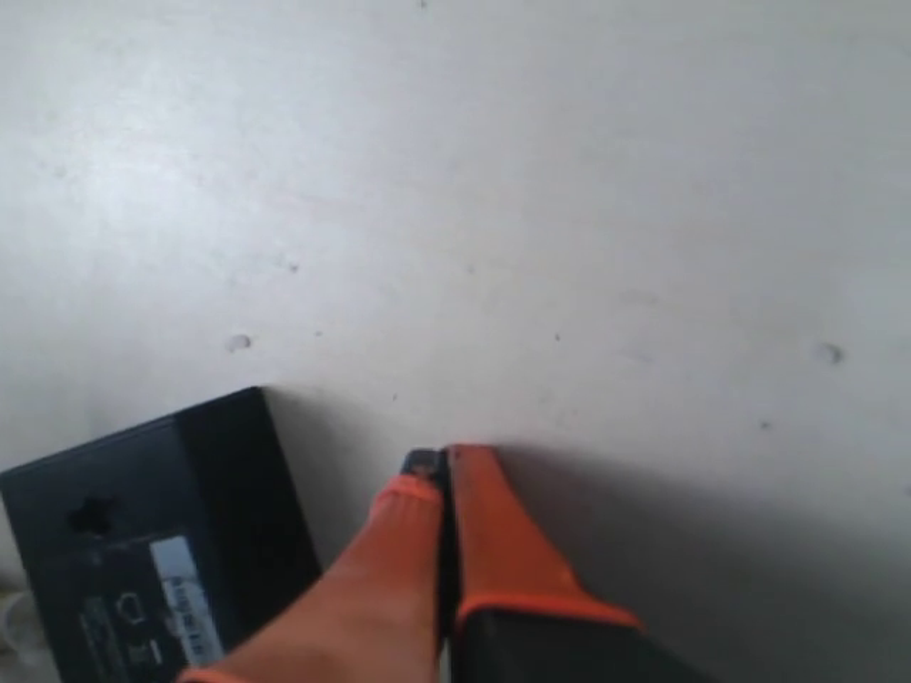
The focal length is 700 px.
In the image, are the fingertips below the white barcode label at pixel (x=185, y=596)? No
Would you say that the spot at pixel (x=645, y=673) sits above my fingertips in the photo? No
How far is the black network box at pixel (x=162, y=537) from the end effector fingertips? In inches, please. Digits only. 1.9
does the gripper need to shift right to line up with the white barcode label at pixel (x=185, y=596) No
